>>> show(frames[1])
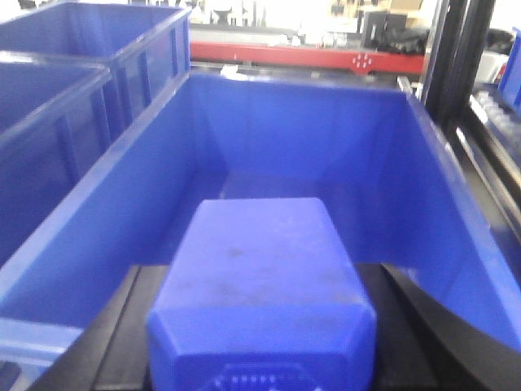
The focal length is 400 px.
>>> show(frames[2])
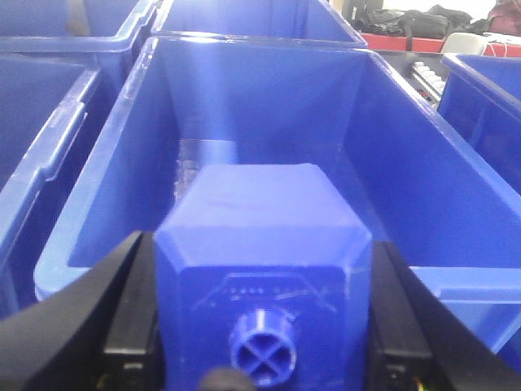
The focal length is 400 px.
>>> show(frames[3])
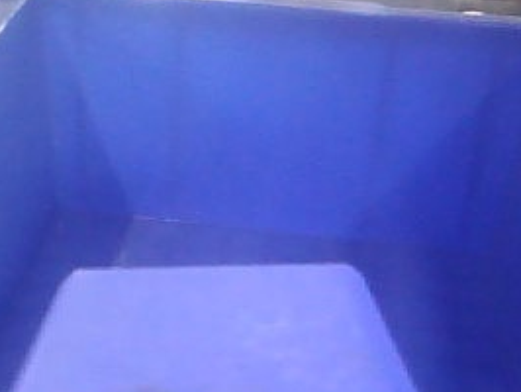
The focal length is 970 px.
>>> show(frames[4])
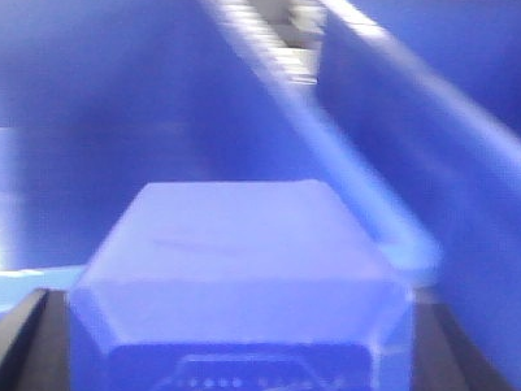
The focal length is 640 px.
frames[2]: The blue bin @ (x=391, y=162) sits 53 cm from the camera.
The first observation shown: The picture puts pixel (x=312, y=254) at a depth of 8 cm.
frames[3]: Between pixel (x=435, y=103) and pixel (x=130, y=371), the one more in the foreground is pixel (x=130, y=371).
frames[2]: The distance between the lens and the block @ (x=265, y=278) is 7 cm.
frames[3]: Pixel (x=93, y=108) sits 66 cm from the camera.
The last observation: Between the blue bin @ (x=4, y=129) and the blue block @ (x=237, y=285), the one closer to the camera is the blue block.
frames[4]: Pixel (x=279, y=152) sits 48 cm from the camera.
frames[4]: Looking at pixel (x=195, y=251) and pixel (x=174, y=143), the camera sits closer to pixel (x=195, y=251).
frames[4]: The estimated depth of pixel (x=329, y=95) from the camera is 70 cm.
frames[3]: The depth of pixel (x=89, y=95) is 65 cm.
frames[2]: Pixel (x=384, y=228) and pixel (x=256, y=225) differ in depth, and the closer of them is pixel (x=256, y=225).
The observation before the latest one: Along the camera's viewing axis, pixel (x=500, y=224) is 66 cm out.
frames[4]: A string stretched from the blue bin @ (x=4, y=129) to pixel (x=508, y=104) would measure 65 cm.
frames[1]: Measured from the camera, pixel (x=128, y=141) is 44 cm away.
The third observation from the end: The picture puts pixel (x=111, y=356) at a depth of 8 cm.
